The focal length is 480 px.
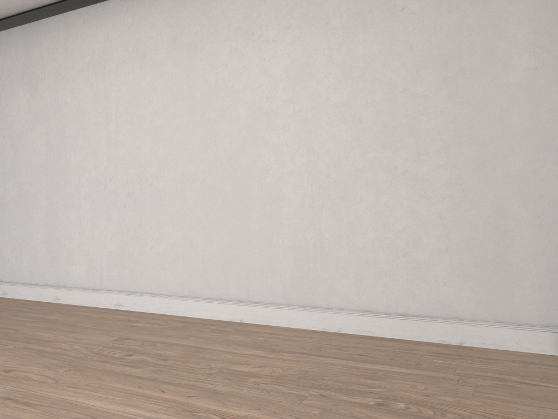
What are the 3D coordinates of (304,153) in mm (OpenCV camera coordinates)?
(165, -386, 3077)

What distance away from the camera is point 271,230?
10.4ft

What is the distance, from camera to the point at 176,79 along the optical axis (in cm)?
354

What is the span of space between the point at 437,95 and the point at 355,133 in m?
0.51

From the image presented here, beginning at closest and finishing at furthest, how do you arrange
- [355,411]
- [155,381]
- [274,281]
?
[355,411] < [155,381] < [274,281]

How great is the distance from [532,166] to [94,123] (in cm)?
318

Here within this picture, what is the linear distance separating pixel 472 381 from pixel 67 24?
13.2ft

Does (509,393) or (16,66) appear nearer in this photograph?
(509,393)

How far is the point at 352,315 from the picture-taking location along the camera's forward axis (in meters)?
2.90

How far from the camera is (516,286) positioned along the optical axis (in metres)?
2.52

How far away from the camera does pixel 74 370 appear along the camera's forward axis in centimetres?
225

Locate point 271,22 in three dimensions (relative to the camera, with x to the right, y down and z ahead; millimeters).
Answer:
(-49, -1263, 3189)

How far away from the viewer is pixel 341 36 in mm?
2968

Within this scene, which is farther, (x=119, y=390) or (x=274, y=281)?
(x=274, y=281)

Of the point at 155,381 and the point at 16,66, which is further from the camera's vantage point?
the point at 16,66

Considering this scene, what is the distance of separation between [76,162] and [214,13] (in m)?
1.70

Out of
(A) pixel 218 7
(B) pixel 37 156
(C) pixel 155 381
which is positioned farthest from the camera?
(B) pixel 37 156

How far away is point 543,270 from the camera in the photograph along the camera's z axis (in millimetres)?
2472

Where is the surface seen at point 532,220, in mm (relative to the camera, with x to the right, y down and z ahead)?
(1307, 36, 2494)

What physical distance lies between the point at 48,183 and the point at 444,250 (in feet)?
10.8

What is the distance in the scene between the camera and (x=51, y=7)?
3.98 m

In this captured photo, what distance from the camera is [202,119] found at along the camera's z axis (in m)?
3.44

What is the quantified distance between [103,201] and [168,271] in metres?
0.84
